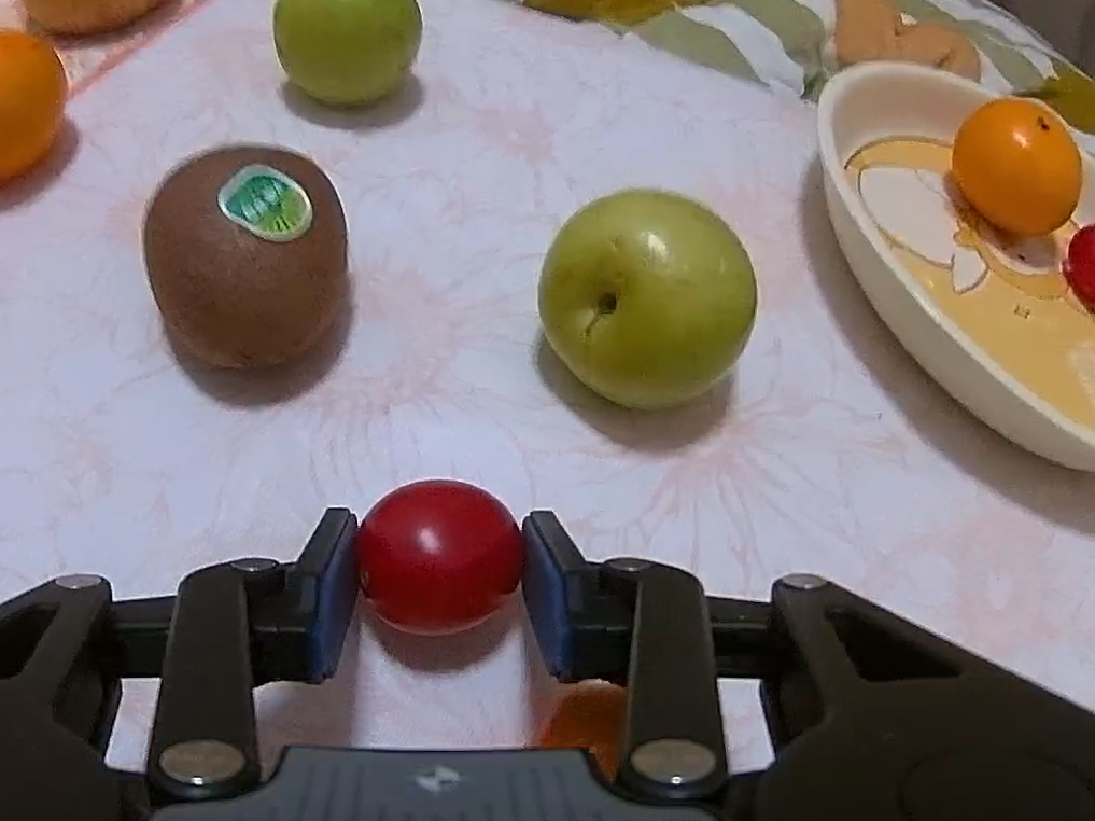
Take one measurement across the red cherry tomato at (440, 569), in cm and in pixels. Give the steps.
Real size ≈ 2.8 cm
Edge pixels: (440, 479), (440, 635)
Size in pixels = 635 − 479 = 156 px
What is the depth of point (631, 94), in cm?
30.1
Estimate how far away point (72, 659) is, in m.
0.072
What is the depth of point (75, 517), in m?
0.173
